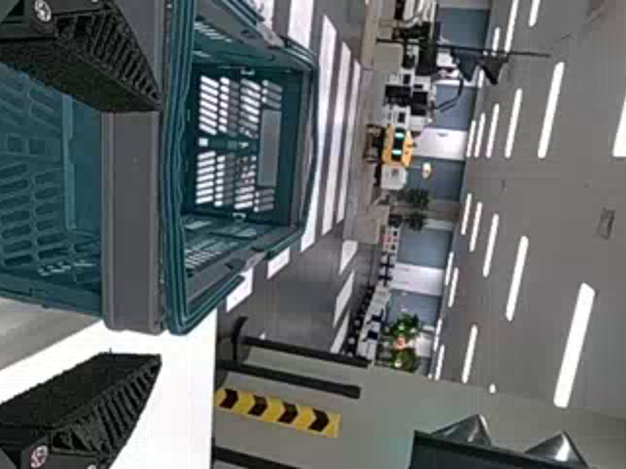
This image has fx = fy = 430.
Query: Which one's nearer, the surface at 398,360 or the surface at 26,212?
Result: the surface at 26,212
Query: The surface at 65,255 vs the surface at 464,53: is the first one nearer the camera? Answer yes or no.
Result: yes
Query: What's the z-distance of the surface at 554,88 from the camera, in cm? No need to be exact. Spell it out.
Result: five hundred fifty-seven centimetres
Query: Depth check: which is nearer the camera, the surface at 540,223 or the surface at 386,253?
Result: the surface at 540,223
